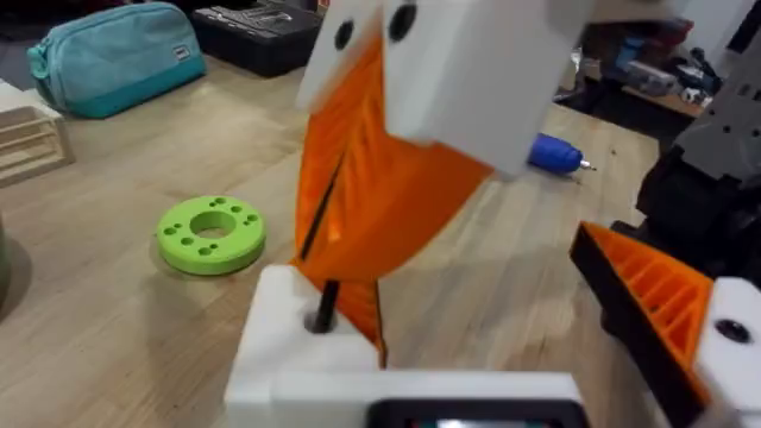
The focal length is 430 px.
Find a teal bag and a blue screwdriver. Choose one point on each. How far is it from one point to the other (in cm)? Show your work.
Teal bag: at (112, 58), depth ~ 51.1 cm
Blue screwdriver: at (555, 156), depth ~ 60.1 cm
Offset in the image plane ~ 57.0 cm
Depth offset = 60.1 - 51.1 = 9.0 cm
Total distance = sqrt(offset in the image plane**2 + depth offset**2) = sqrt(57.0**2 + 9.0**2) = 57.7 cm
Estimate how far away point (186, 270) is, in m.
0.350
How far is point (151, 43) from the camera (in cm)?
56.2
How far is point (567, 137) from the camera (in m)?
0.751
